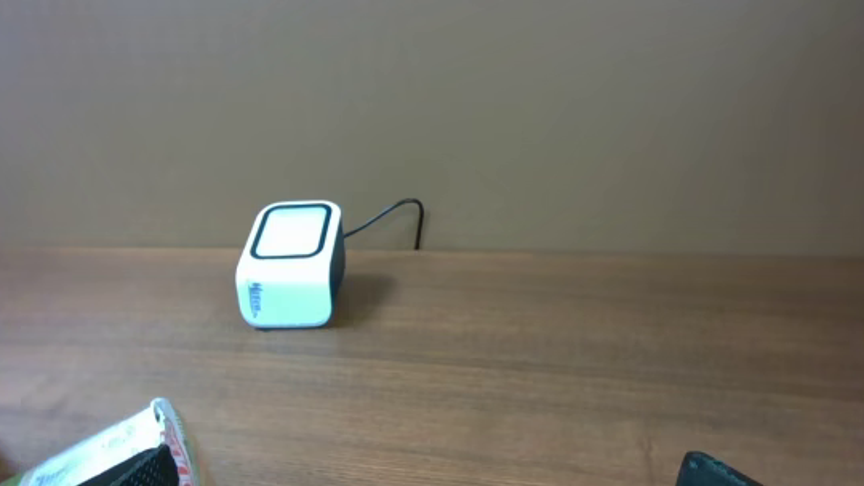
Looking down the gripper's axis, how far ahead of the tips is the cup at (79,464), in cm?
I'd say 10.7 cm.
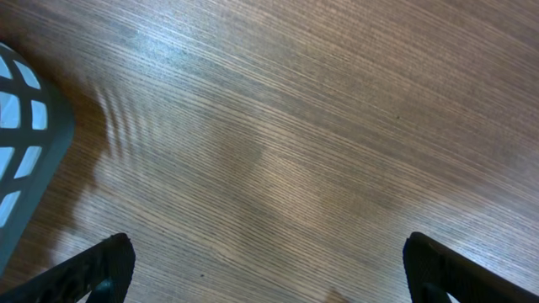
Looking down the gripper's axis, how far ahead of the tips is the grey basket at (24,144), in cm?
I'd say 7.0 cm.
